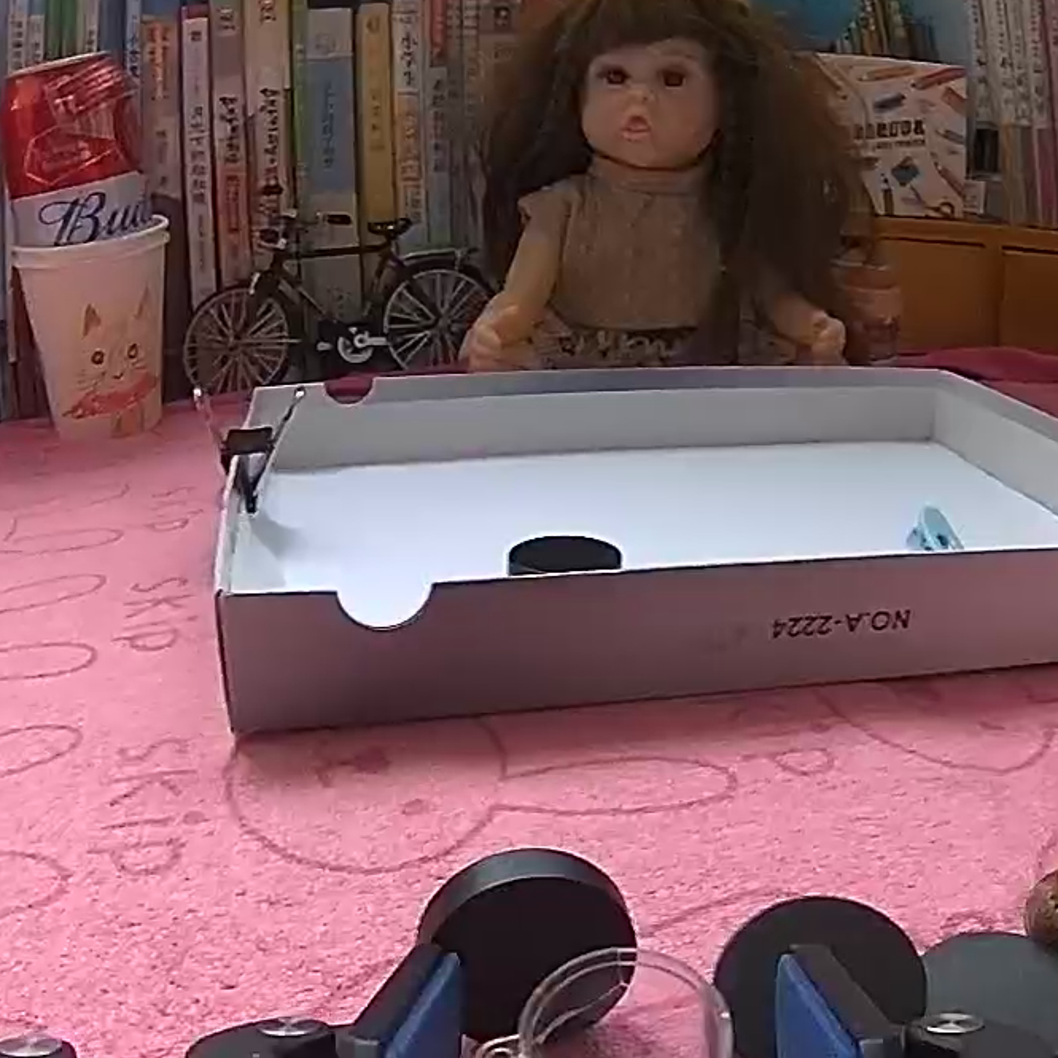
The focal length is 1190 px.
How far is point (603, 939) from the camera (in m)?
0.17
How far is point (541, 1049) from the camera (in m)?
0.18
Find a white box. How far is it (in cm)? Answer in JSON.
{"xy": [762, 505], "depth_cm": 43.4}
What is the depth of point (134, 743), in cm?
26.4
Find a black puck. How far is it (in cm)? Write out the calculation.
Position in the image: (516, 915)
Endpoints: (471, 864), (551, 975)
Apparent size = sqrt((551 - 471)**2 + (975 - 864)**2) = 137 px
Actual size ~ 2.1 cm
Distance = focal length * actual size / apparent size = 1190 * 2.1 / 137 = 18.2 cm
